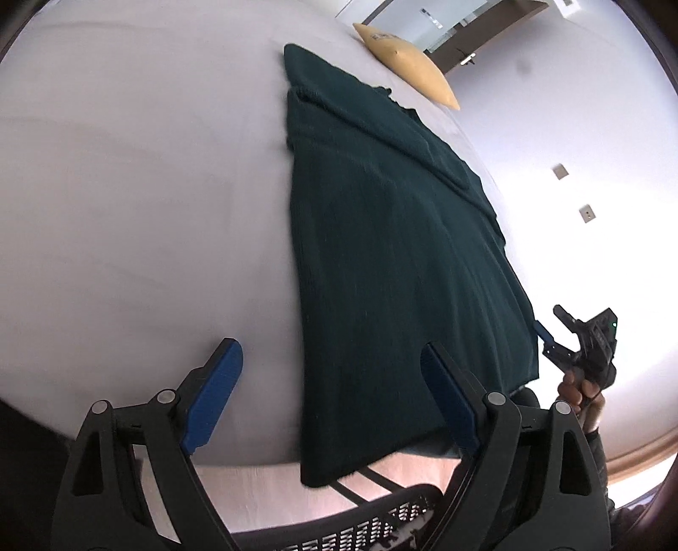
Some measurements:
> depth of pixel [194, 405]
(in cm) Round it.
7 cm
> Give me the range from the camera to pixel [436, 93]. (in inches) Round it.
34 in
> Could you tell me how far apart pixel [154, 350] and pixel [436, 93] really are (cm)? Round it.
124 cm
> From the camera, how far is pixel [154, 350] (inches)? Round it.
4 in
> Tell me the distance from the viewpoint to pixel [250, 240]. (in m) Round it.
0.17 m
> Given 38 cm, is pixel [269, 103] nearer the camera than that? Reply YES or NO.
YES
